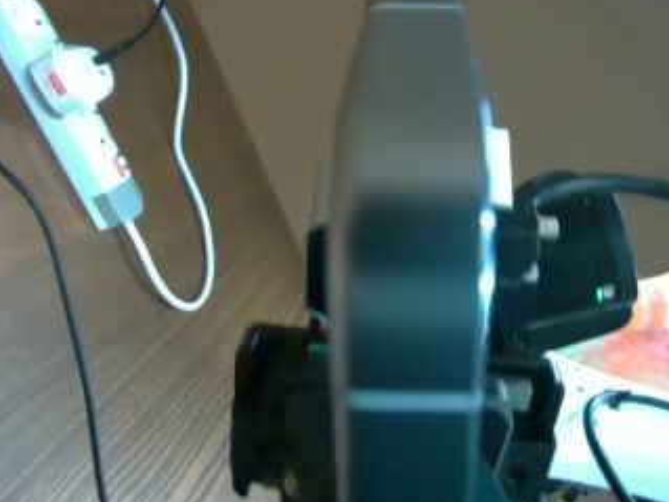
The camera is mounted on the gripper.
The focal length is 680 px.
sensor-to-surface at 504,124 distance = 36.4 inches
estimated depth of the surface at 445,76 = 2.4 inches
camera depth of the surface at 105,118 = 26.4 inches
